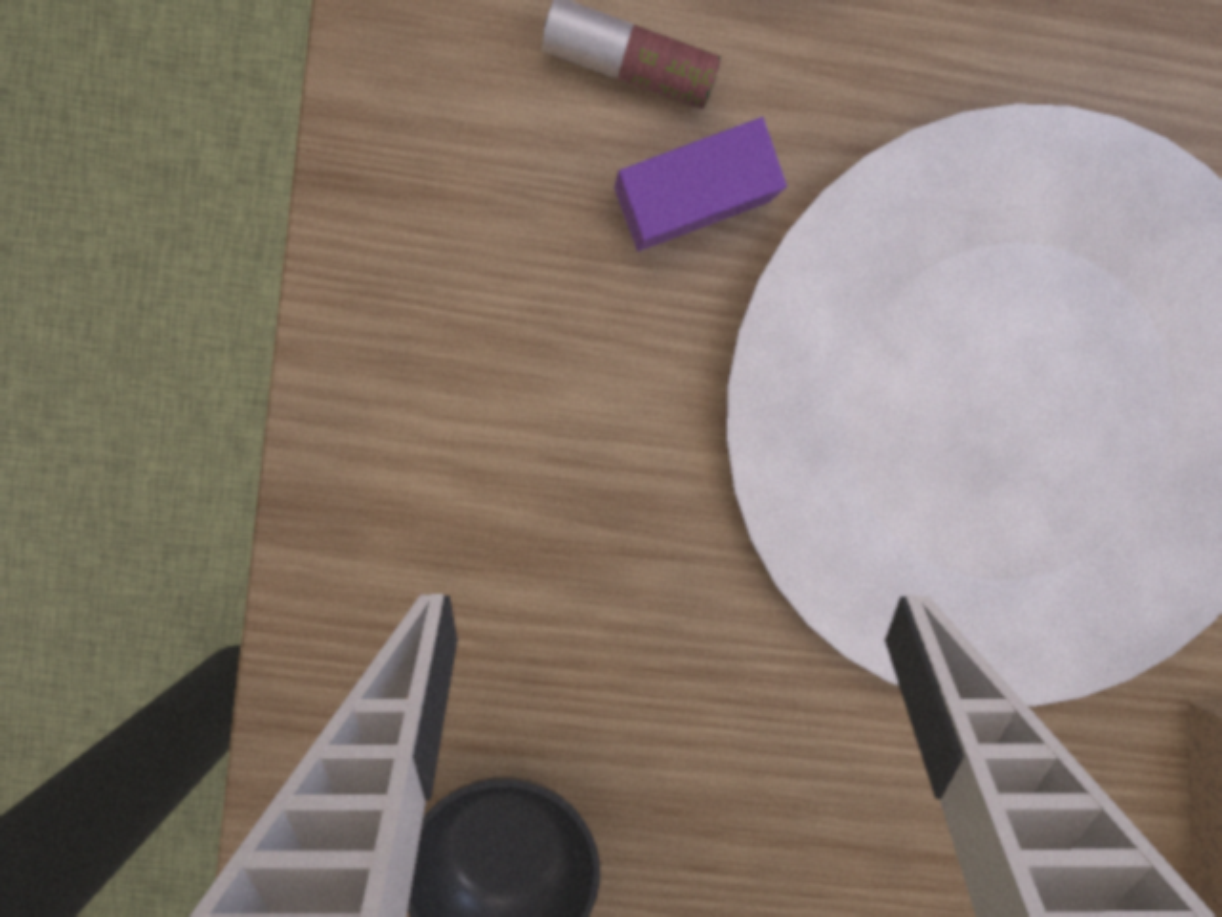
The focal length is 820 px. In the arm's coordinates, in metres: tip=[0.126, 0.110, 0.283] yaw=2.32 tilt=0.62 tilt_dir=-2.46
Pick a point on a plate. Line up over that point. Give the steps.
Plate: pixel (995, 398)
Spot straight below the gripper: (597, 461)
Error right in the image: about 0.174 m
Error up in the image: about 0.028 m
Image right, in the arm's axes = (cos(yaw), sin(yaw)) = (cos(2.32), sin(2.32)) = (-0.681, 0.732)
Image up, in the arm's axes = (-sin(yaw), cos(yaw)) = (-0.732, -0.681)
Move = error right * image right + error up * image up = 0.174 * (-0.681, 0.732) + 0.028 * (-0.732, -0.681) = (-0.139, 0.108) m
New position = tip + move = (0.126, 0.110) + (-0.139, 0.108) = (-0.013, 0.218) m
Distance to move = sqrt((-0.139)^2 + 0.108^2) = 0.176 m
Already lined up (within 0.02 m)? 0.176 >= 0.02, so no
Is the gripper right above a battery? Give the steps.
Battery: pixel (631, 52)
Spot straight below the gripper: (597, 461)
Error right in the image: about 0.012 m
Error up in the image: about 0.164 m
Image right, in the arm's axes = (cos(yaw), sin(yaw)) = (cos(2.32), sin(2.32)) = (-0.681, 0.732)
Image up, in the arm's axes = (-sin(yaw), cos(yaw)) = (-0.732, -0.681)
Move = error right * image right + error up * image up = 0.012 * (-0.681, 0.732) + 0.164 * (-0.732, -0.681) = (-0.128, -0.103) m
New position = tip + move = (0.126, 0.110) + (-0.128, -0.103) = (-0.002, 0.007) m
Distance to move = sqrt((-0.128)^2 + (-0.103)^2) = 0.164 m
Lined up (within 0.02 m)? 0.164 >= 0.02, so no
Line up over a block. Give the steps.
Block: pixel (699, 184)
Spot straight below the gripper: (597, 461)
Error right in the image: about 0.038 m
Error up in the image: about 0.112 m
Image right, in the arm's axes = (cos(yaw), sin(yaw)) = (cos(2.32), sin(2.32)) = (-0.681, 0.732)
Image up, in the arm's axes = (-sin(yaw), cos(yaw)) = (-0.732, -0.681)
Move = error right * image right + error up * image up = 0.038 * (-0.681, 0.732) + 0.112 * (-0.732, -0.681) = (-0.108, -0.048) m
New position = tip + move = (0.126, 0.110) + (-0.108, -0.048) = (0.018, 0.062) m
Distance to move = sqrt((-0.108)^2 + (-0.048)^2) = 0.118 m
Already lined up (within 0.02 m)? 0.118 >= 0.02, so no
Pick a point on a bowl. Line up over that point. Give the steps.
Bowl: pixel (505, 854)
Spot straight below the gripper: (597, 461)
Error right in the image: about -0.042 m
Error up in the image: about -0.176 m
Image right, in the arm's axes = (cos(yaw), sin(yaw)) = (cos(2.32), sin(2.32)) = (-0.681, 0.732)
Image up, in the arm's axes = (-sin(yaw), cos(yaw)) = (-0.732, -0.681)
Move = error right * image right + error up * image up = -0.042 * (-0.681, 0.732) + (-0.176) * (-0.732, -0.681) = (0.157, 0.089) m
New position = tip + move = (0.126, 0.110) + (0.157, 0.089) = (0.283, 0.199) m
Distance to move = sqrt(0.157^2 + 0.089^2) = 0.180 m
Already lined up (within 0.02 m)? 0.180 >= 0.02, so no
